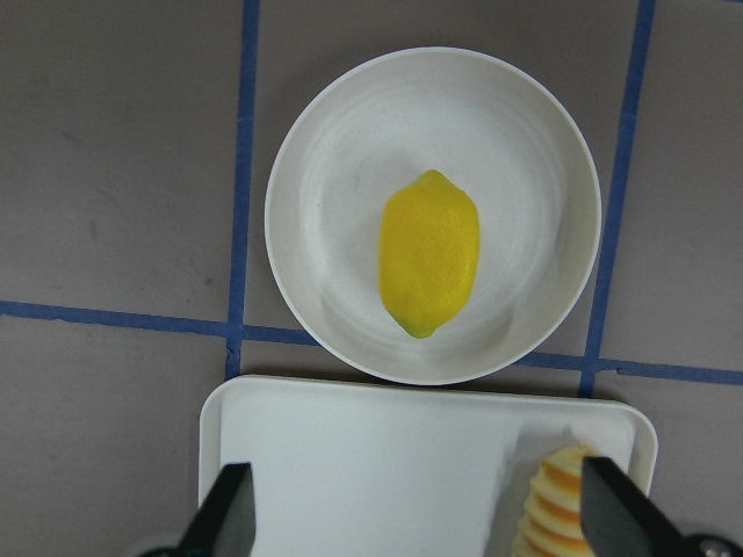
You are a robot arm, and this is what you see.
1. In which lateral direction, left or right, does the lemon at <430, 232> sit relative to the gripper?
right
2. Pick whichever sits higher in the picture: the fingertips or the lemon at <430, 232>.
the lemon at <430, 232>
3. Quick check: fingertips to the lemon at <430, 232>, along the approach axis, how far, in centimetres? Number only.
12.9
